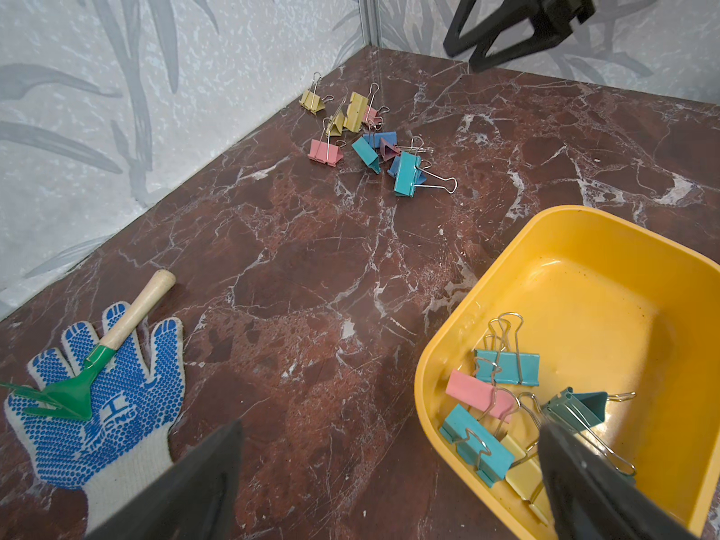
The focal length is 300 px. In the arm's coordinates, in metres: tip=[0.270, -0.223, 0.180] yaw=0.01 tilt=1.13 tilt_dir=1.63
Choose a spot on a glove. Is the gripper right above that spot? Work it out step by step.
Glove: at (105, 456)
Going straight down, the gripper lands at: (411, 486)
Error right in the picture ≈ -0.257 m
Error up in the picture ≈ 0.022 m
Picture right, in the arm's axes = (cos(yaw), sin(yaw)) = (cos(0.01), sin(0.01)) = (1.000, 0.010)
Picture up, in the arm's axes = (-sin(yaw), cos(yaw)) = (-0.010, 1.000)
Move = error right × picture right + error up × picture up = -0.257 × (1.000, 0.010) + 0.022 × (-0.010, 1.000) = (-0.257, 0.019) m
Target = tip + move = (0.270, -0.223) + (-0.257, 0.019) = (0.013, -0.204) m
Distance to move = √((-0.257)² + 0.019²) = 0.258 m
Lined up (within 0.02 m)? 0.258 ≥ 0.02, so no
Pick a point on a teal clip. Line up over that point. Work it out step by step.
Teal clip: at (363, 149)
Going straight down, the gripper lands at: (411, 486)
Error right in the picture ≈ -0.046 m
Error up in the picture ≈ 0.370 m
Picture right, in the arm's axes = (cos(yaw), sin(yaw)) = (cos(0.01), sin(0.01)) = (1.000, 0.010)
Picture up, in the arm's axes = (-sin(yaw), cos(yaw)) = (-0.010, 1.000)
Move = error right × picture right + error up × picture up = -0.046 × (1.000, 0.010) + 0.370 × (-0.010, 1.000) = (-0.050, 0.370) m
Target = tip + move = (0.270, -0.223) + (-0.050, 0.370) = (0.220, 0.147) m
Distance to move = √((-0.050)² + 0.370²) = 0.373 m
Lined up already (within 0.02 m)? 0.373 ≥ 0.02, so no
